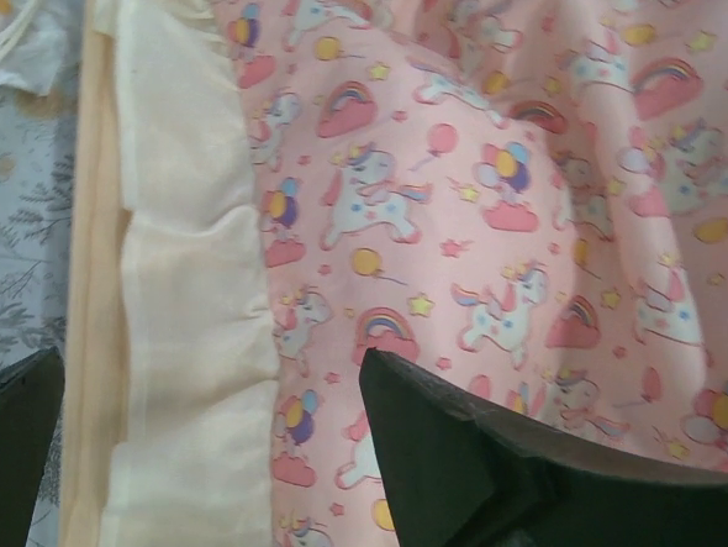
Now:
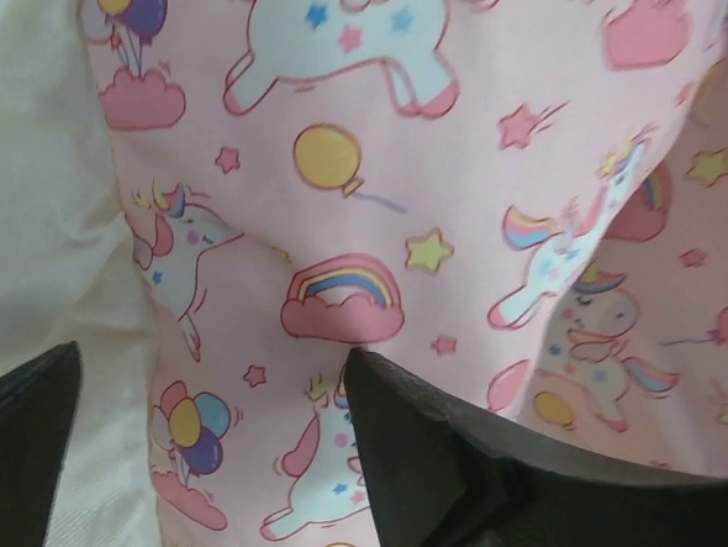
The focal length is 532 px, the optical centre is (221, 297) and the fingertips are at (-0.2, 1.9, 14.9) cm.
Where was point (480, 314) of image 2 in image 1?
[453, 341]
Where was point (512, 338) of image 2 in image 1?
[473, 358]
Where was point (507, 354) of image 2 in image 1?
[472, 368]
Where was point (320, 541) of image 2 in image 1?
[374, 495]
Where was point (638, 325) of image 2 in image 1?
[599, 398]
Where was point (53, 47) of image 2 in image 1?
[248, 237]
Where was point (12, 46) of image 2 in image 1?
[231, 234]
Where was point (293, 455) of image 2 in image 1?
[355, 426]
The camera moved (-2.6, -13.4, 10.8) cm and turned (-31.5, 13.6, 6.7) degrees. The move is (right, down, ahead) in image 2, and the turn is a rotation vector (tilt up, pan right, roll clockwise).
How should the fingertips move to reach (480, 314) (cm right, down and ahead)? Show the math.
Same point in image 1: (453, 341)
Lens distortion: small
Corrected for the turn = (453, 341) rotated by (31.5, -13.6, -6.7) degrees = (316, 13)
Shift in y = 13 - 314 = -301 px
Pixels from centre = 13 - 297 = -284 px
Depth = (focal length * move down - pixels from centre * move ahead) / shift = (532 * (-13.4) - (-284) * 10.8) / (-301) = (-7128.8 - (-3067.2)) / (-301) = -4061.6 / (-301) = 13.5 cm
Right of the camera = (x - centre x) * depth / focal length = (480 - 221) * 13.5 / 532 = 6.6 cm
Down from the camera = (y - centre y) * depth / focal length = (314 - 297) * 13.5 / 532 = 0.4 cm
Offset = (right, down, depth) - fingertips = (6.6, 0.4, 13.5) - (-0.2, 1.9, 14.9) = (6.8, -1.5, -1.4) cm
Would closing now pinch that exact spot? no
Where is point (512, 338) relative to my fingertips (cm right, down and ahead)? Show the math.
Same point in image 1: (473, 358)
Lens distortion: small
Corrected for the turn = (473, 358) rotated by (31.5, -13.6, -6.7) degrees = (335, 32)
Shift in y = 32 - 338 = -306 px
Pixels from centre = 32 - 297 = -265 px
Depth = (focal length * move down - pixels from centre * move ahead) / shift = (532 * (-13.4) - (-265) * 10.8) / (-306) = (-7128.8 - (-2862)) / (-306) = -4266.8 / (-306) = 13.9 cm
Right of the camera = (x - centre x) * depth / focal length = (512 - 221) * 13.9 / 532 = 7.6 cm
Down from the camera = (y - centre y) * depth / focal length = (338 - 297) * 13.9 / 532 = 1.1 cm
Offset = (right, down, depth) - fingertips = (7.6, 1.1, 13.9) - (-0.2, 1.9, 14.9) = (7.8, -0.8, -1.0) cm
Would closing now pinch that exact spot? no
